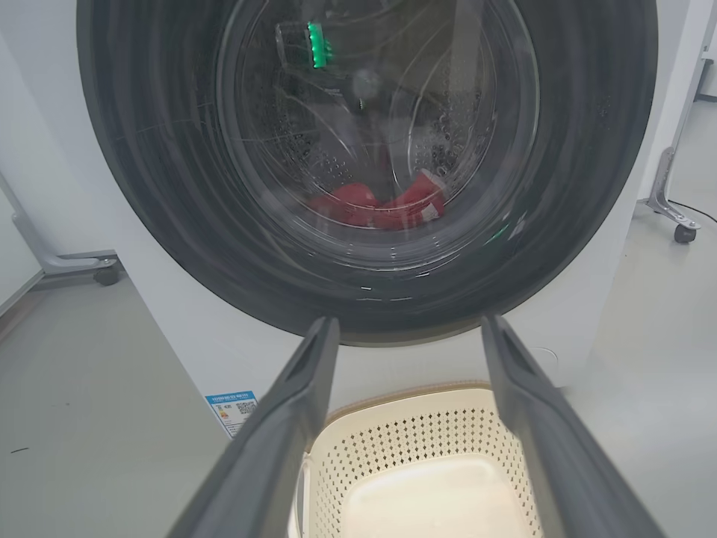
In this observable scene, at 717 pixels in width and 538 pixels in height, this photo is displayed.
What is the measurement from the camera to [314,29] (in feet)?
1.074

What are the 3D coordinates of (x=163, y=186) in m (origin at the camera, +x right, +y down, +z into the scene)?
(-0.158, -0.067, 0.320)

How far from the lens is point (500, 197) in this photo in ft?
1.240

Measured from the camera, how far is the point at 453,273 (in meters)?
0.374

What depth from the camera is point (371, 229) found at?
429 millimetres

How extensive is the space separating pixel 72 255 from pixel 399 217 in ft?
3.443

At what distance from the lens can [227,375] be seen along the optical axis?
0.470 meters

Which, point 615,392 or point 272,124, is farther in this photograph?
point 615,392

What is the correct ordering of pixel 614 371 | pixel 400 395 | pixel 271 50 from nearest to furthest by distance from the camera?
pixel 271 50
pixel 400 395
pixel 614 371

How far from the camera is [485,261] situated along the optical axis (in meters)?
0.368

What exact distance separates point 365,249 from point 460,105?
0.598 ft

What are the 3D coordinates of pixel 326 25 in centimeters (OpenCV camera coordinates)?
(-2.7, -21.2, 32.8)

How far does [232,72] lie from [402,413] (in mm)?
397

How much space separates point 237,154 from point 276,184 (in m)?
0.050

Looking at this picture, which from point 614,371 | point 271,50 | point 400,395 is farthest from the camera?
point 614,371

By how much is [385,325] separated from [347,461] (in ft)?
0.686

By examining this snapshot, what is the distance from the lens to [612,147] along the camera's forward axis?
0.990 ft

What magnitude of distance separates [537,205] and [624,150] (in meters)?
0.088

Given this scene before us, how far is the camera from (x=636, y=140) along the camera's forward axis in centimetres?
29.5

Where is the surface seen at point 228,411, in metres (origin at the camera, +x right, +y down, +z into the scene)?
(-0.177, 0.196, 0.514)

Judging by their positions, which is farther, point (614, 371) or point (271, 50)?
point (614, 371)

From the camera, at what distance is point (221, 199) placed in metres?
0.348
